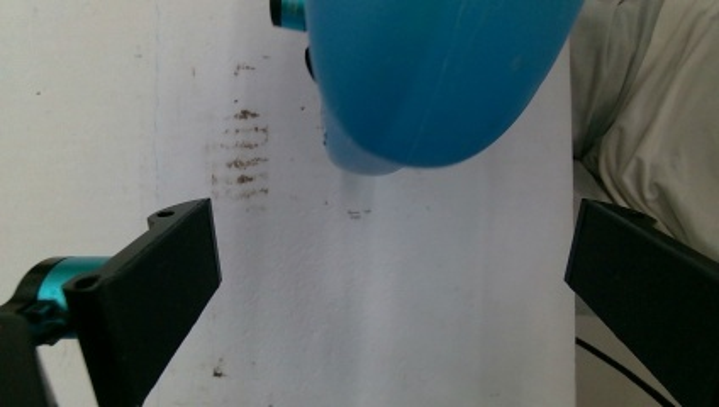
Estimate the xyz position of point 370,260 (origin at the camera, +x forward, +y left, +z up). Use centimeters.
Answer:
(26.2, -0.8, -4.0)

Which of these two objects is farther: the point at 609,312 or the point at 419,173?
the point at 419,173

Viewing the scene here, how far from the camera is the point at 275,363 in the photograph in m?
0.256

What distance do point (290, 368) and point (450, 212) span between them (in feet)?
0.517

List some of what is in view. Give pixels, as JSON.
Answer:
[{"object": "bottle", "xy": [433, 77]}]

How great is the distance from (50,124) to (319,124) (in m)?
0.185

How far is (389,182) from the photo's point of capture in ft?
0.868

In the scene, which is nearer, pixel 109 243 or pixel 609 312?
pixel 609 312

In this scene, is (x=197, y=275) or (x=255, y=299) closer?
(x=197, y=275)

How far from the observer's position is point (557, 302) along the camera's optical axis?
271 millimetres

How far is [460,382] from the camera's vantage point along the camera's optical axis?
26.4cm

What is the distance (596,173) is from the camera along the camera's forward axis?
41.5 centimetres

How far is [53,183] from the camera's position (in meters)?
0.250

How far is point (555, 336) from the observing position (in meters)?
0.270

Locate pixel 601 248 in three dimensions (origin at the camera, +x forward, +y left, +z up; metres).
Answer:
(0.088, -0.058, -0.011)

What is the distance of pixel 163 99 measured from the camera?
0.841 feet

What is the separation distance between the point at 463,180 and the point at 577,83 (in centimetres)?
23.7

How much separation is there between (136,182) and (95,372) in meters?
0.227
